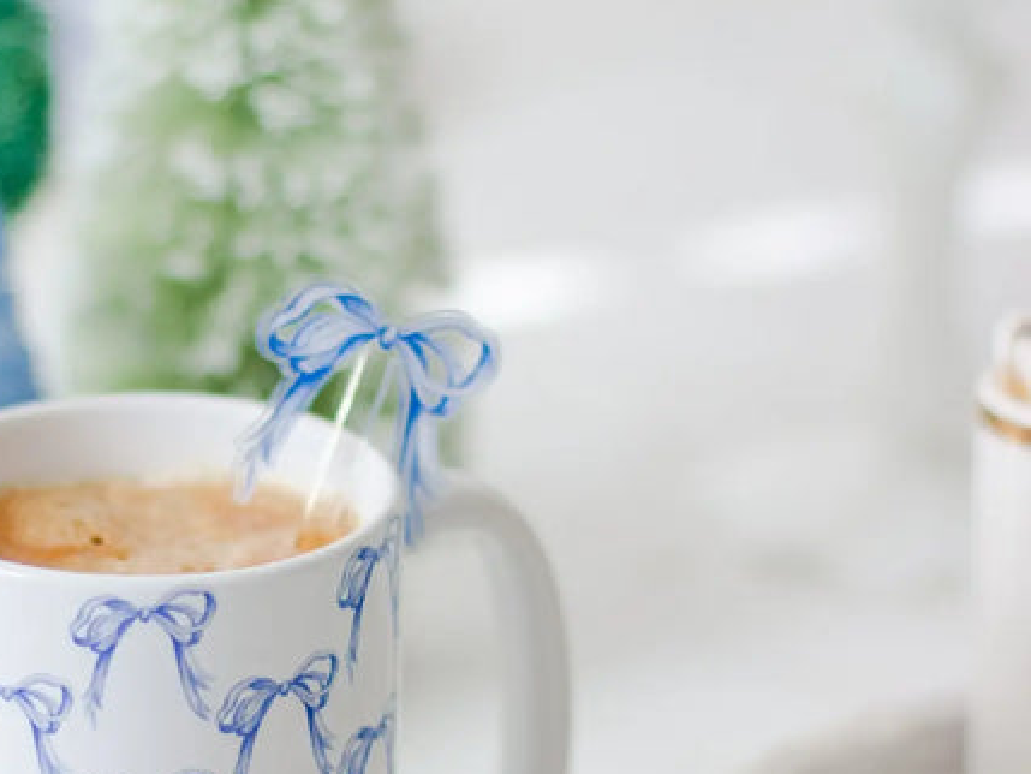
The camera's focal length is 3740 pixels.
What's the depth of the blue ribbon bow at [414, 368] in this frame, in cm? approx. 60.5 cm
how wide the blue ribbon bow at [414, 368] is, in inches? approx. 1.4 in
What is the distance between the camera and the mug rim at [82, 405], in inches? approx. 25.1 in
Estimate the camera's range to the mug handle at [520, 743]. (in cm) approx. 65.3 cm
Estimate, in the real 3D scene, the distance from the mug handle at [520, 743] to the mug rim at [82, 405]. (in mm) approx. 97 mm
